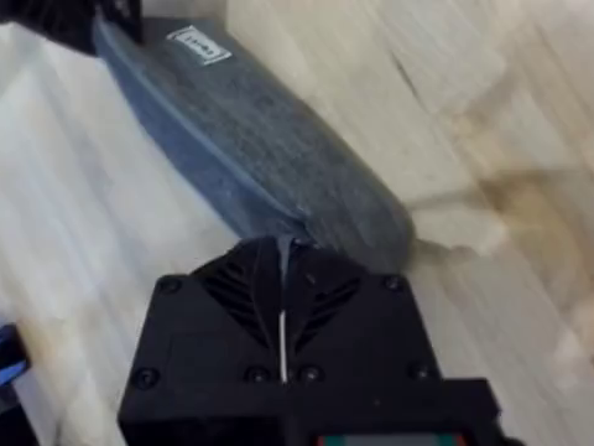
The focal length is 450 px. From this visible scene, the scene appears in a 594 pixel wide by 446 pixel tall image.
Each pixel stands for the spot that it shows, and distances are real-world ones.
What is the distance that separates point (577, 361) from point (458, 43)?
0.183 metres

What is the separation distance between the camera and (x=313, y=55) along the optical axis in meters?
0.284

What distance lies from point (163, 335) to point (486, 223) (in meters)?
0.190

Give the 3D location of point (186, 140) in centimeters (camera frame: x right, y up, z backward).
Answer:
(-5.9, 4.4, -23.7)

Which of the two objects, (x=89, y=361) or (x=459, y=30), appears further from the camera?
(x=89, y=361)

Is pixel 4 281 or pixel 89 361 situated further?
pixel 4 281

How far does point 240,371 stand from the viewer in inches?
5.04

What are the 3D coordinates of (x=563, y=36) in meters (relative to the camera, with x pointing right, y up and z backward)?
(0.135, 0.095, -0.234)

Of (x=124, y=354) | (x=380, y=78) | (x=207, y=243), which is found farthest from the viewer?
(x=124, y=354)

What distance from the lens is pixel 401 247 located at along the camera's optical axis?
0.222 m

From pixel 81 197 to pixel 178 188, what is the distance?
4.00 inches

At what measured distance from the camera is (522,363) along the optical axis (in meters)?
0.258

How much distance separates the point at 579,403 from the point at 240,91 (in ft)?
0.819

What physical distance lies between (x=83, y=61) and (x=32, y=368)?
286 mm

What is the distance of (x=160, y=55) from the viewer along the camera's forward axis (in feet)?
0.828

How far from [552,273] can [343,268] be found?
0.461ft

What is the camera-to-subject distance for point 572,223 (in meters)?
0.241

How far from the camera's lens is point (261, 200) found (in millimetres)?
213

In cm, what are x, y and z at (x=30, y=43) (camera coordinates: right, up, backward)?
(-23.0, 15.5, -37.9)

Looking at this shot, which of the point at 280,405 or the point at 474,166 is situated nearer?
the point at 280,405

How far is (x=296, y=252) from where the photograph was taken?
18.2cm

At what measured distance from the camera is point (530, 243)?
250 millimetres

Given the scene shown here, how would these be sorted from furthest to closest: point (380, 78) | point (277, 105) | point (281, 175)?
1. point (380, 78)
2. point (277, 105)
3. point (281, 175)
